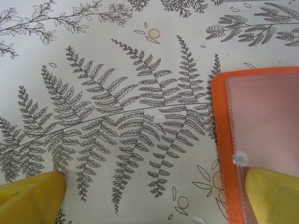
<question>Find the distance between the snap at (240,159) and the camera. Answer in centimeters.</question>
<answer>It's about 10.0 centimeters away.</answer>
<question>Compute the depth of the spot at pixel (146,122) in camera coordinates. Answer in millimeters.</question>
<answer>Around 107 millimeters.</answer>
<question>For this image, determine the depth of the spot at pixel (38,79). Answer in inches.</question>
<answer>Roughly 4.4 inches.</answer>
